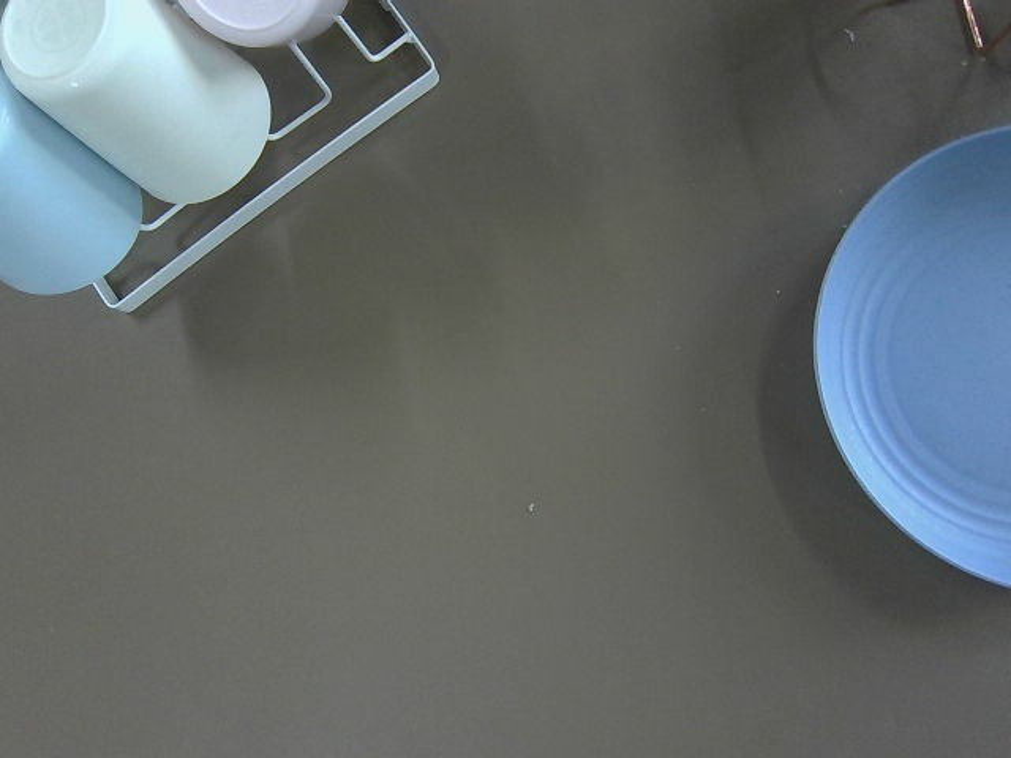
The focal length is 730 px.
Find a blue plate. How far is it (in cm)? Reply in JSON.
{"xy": [913, 307], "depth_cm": 37.6}
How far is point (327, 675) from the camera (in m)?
0.39
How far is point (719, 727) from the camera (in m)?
0.37
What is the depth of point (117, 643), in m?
0.41
